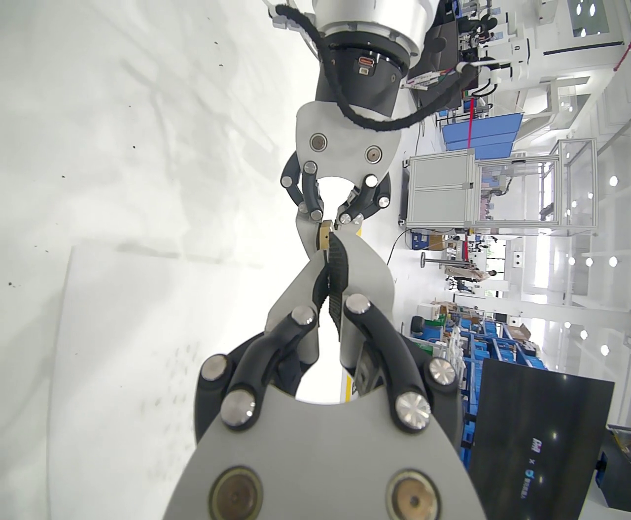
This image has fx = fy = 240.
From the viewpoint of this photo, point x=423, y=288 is 475.2 centimetres away.
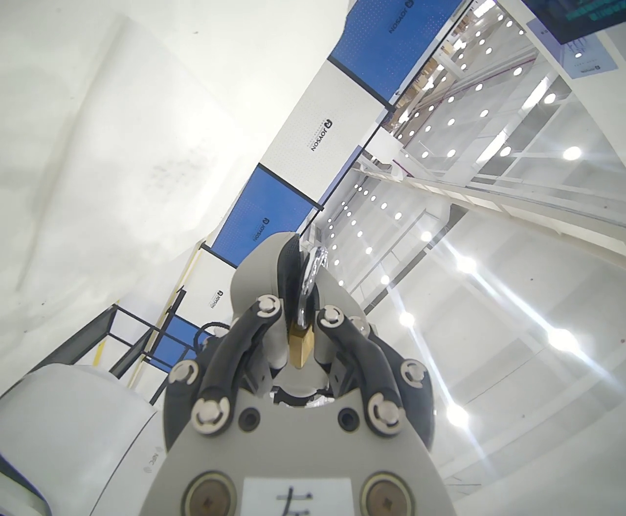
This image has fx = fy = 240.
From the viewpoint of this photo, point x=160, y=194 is 25.6 centimetres away.
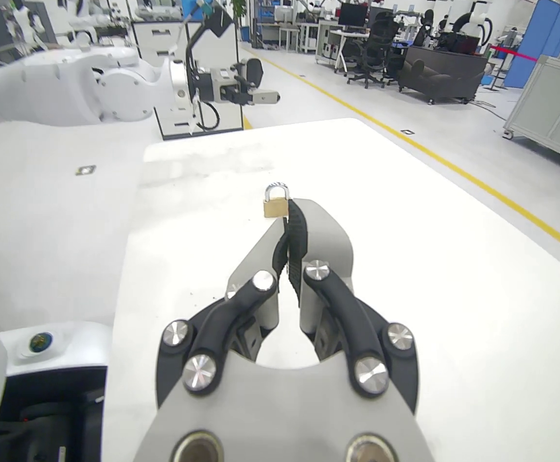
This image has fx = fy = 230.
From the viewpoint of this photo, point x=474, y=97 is 344.3 centimetres away.
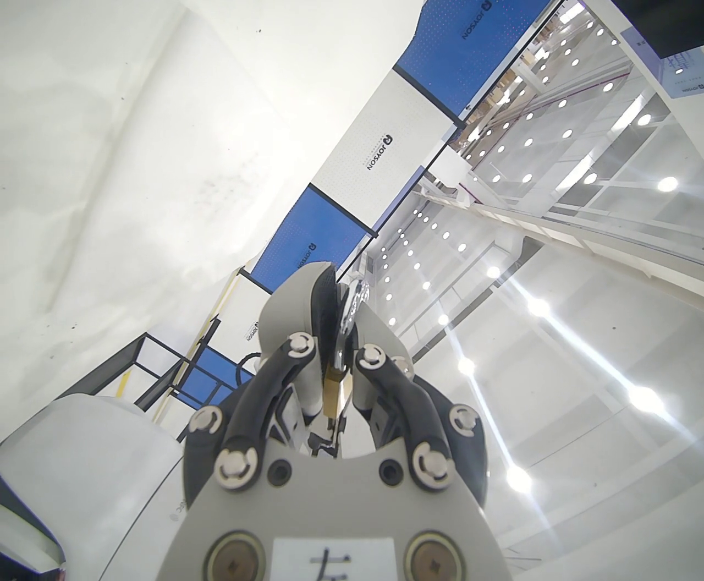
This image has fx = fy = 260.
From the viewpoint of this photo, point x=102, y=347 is 26.7 centimetres away.
